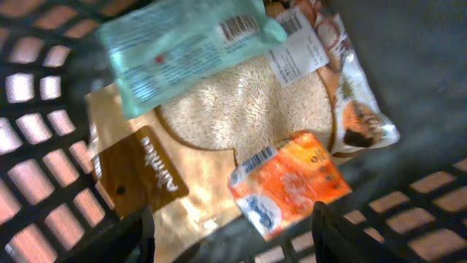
Input: After the wrist spins the camera half a turn around its viewing axis, where would the small orange packet at column 289, row 177 be relative to the teal packet at column 205, row 35: left or right?
Output: left
Input: Turn the picture upside down. Is the small orange packet at column 289, row 177 now to the left or right of the teal packet at column 205, row 35?
Output: left
Input: Which of the small orange packet at column 289, row 177 or the teal packet at column 205, row 35 leaves more empty space between itself and the bottom of the image?
Output: the teal packet
